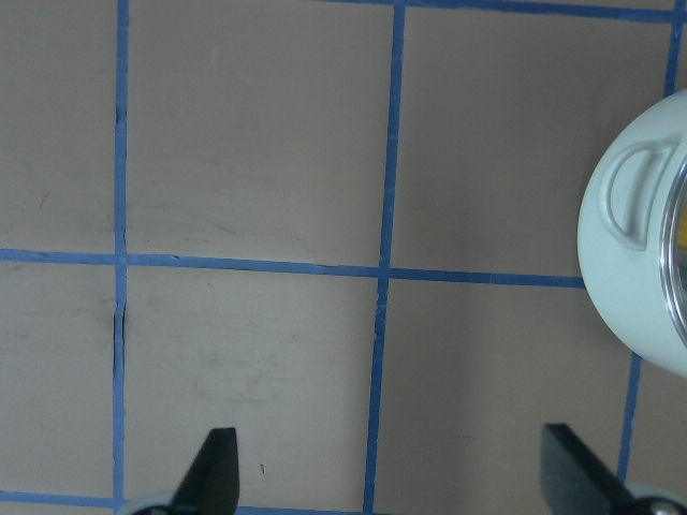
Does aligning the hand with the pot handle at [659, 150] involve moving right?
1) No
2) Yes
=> 2
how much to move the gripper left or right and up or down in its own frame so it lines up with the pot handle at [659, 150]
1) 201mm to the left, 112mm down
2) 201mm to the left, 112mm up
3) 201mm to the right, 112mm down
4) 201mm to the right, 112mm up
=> 4
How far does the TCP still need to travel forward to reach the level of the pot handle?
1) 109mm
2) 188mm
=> 2
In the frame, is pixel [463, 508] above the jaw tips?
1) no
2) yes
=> 1
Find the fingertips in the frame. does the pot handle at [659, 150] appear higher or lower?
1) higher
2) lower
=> 1
